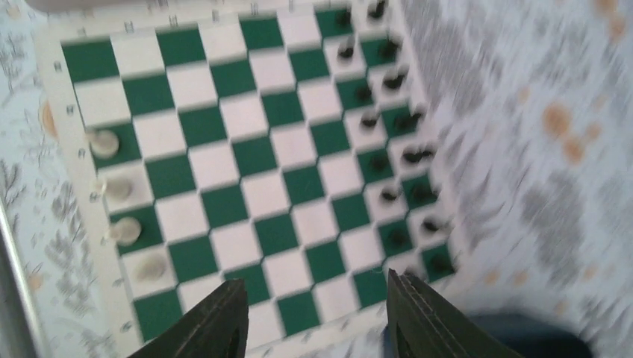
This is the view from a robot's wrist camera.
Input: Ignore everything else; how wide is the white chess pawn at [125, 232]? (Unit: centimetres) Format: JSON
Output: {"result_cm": 2.3}
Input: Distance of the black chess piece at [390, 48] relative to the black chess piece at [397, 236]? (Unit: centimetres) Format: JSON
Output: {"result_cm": 19.1}
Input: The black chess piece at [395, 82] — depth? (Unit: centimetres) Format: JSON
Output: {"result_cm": 32.5}
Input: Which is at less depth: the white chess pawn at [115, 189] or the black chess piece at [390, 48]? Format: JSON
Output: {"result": "white chess pawn"}
